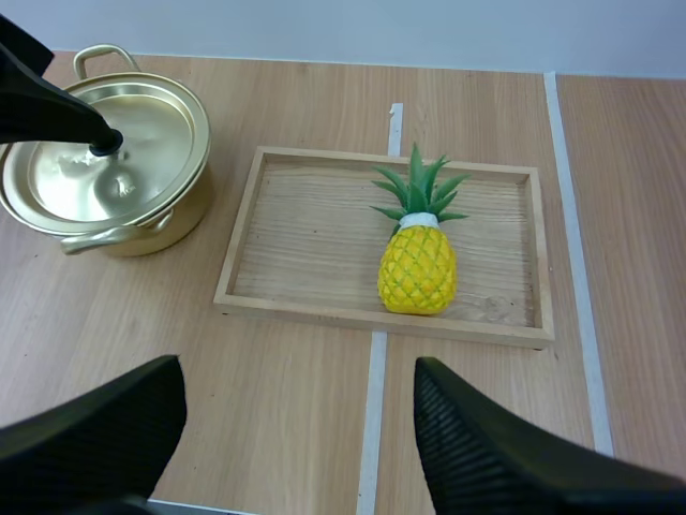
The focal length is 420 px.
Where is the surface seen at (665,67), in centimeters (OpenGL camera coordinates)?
(33.3, 20.2, -43.2)

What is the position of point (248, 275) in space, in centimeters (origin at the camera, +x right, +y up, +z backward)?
(-8.3, -1.2, -35.4)

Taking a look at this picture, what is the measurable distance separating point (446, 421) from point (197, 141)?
1.032ft

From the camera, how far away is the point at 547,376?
1.037 ft

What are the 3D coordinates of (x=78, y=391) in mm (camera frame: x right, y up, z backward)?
(-211, -103, -325)

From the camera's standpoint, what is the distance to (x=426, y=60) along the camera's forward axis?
0.459m

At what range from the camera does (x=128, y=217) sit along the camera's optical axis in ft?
1.007

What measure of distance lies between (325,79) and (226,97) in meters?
0.111

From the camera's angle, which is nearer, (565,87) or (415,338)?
(415,338)

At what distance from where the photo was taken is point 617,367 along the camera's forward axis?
0.316 meters

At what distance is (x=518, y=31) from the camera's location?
415 mm

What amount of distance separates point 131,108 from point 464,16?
12.84 inches

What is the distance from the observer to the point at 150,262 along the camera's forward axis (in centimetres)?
37.3

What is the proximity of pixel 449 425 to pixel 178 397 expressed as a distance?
73mm

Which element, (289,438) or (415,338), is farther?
(415,338)

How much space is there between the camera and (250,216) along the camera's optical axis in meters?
0.373

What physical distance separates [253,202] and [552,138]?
0.300 metres

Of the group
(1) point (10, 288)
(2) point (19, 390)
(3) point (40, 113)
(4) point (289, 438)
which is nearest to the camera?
(3) point (40, 113)

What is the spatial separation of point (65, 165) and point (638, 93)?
0.552m

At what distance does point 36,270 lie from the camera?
37.4cm

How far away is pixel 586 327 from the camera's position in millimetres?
331

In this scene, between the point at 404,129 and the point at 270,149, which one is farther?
the point at 404,129

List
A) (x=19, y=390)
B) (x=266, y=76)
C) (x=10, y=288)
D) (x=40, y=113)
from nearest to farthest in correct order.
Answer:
1. (x=40, y=113)
2. (x=19, y=390)
3. (x=10, y=288)
4. (x=266, y=76)
